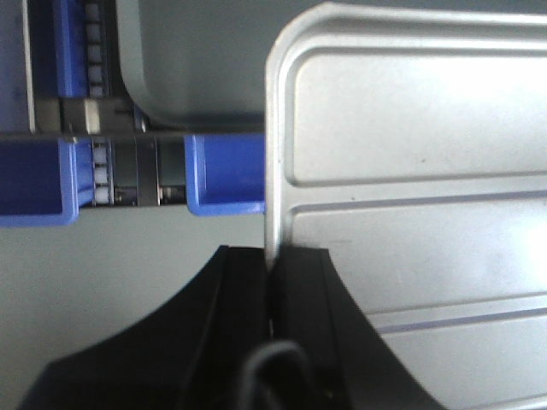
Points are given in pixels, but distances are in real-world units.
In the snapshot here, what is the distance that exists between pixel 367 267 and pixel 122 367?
93mm

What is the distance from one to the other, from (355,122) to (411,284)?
0.058m

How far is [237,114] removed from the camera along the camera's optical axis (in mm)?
275

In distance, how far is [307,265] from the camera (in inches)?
4.19

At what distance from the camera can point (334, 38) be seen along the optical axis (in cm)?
12.2

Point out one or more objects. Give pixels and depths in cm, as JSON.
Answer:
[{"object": "ribbed tray", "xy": [410, 170], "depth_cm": 13.2}]

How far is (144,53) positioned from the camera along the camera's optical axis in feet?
0.877

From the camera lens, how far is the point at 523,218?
0.151 meters

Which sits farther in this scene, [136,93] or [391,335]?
[136,93]

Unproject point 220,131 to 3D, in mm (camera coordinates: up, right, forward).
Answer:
(34, -27, 264)

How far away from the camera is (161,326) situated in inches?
2.95

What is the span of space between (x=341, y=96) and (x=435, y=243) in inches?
2.30

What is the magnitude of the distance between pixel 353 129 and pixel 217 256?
0.055 m

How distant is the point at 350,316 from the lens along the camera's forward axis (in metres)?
0.085

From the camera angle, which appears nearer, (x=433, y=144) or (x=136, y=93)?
(x=433, y=144)

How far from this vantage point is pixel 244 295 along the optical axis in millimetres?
94

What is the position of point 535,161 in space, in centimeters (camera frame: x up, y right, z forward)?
(0.8, 9.1, 14.4)

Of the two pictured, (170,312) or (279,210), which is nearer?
(170,312)
